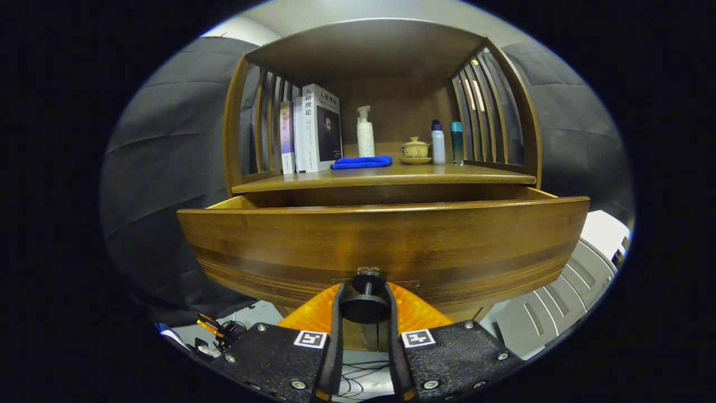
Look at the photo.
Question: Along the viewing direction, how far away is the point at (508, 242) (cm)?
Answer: 10.7 cm

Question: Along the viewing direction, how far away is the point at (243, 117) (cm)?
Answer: 75.4 cm

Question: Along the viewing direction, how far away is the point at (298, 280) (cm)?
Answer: 14.3 cm

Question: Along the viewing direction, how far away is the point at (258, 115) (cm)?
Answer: 32.8 cm

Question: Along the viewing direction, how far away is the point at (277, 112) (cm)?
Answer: 40.1 cm

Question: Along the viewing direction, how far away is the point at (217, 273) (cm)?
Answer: 17.0 cm

